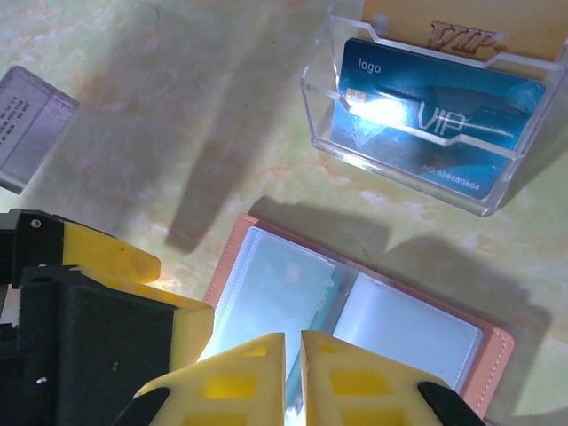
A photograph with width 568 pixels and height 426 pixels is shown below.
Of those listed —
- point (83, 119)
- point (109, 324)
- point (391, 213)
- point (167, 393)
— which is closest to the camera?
point (167, 393)

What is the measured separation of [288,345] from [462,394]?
0.086 meters

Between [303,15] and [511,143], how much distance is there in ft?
0.527

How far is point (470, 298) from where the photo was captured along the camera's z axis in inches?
6.56

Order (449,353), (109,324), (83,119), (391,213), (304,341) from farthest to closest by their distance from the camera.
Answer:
(83,119) > (391,213) > (449,353) > (109,324) > (304,341)

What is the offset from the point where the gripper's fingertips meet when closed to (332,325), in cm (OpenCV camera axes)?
(2.2, 2.2, 8.8)

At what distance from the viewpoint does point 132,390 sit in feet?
0.383

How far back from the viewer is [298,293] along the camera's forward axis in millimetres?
191

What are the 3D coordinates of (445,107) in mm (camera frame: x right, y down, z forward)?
(71, -47, 153)

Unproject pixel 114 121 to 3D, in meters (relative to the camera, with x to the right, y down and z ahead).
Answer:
(-0.146, -0.078, 0.291)

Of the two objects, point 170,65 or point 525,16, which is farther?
point 170,65

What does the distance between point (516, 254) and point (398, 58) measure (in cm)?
10.7

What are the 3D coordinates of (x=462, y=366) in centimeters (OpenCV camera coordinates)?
(8.0, 6.9, 15.5)

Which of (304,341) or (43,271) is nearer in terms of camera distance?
(304,341)

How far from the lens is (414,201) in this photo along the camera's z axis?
184 millimetres

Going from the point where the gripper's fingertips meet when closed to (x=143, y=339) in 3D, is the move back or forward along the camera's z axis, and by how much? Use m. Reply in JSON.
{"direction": "forward", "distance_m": 0.023}

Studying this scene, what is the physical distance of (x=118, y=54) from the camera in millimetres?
304

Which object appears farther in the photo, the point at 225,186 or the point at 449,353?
the point at 225,186

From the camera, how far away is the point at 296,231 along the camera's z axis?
20.9 centimetres

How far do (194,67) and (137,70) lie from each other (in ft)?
0.205

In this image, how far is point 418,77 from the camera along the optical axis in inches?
6.04

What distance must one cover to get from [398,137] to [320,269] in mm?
79

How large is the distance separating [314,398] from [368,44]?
0.152 meters

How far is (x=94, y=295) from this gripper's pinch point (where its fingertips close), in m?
0.064

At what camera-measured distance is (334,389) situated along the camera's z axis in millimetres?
64

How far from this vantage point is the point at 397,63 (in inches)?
6.14

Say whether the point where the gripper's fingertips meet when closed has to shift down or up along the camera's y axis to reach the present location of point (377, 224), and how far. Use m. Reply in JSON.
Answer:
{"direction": "up", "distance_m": 0.031}
